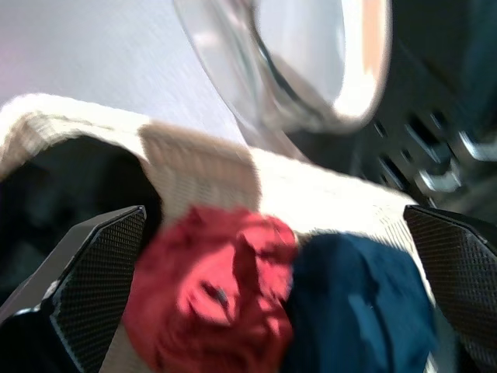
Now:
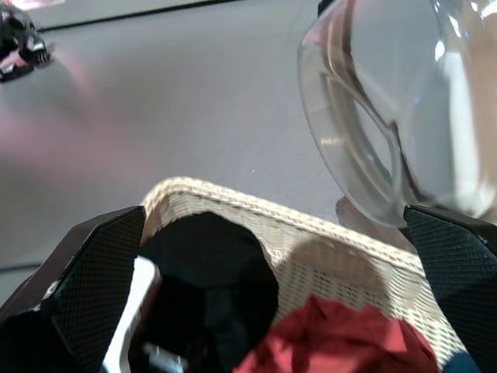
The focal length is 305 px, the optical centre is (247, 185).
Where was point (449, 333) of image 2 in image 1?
[310, 216]
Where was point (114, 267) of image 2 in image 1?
on the gripper
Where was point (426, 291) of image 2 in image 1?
[291, 186]
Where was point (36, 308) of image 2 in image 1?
on the gripper
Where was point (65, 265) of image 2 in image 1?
on the gripper
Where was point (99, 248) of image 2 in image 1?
on the gripper
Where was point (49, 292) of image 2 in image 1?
on the gripper
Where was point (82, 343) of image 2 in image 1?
on the gripper
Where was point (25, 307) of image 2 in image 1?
on the gripper
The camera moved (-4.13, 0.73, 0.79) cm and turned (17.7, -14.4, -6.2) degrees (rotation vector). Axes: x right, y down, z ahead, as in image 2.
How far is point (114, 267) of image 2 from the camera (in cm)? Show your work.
Same point in image 1: it moves with the camera, so can't triangulate
Estimated depth ≈ 8.2 cm
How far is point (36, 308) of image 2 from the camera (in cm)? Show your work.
Same point in image 1: it moves with the camera, so can't triangulate
Estimated depth ≈ 5.6 cm
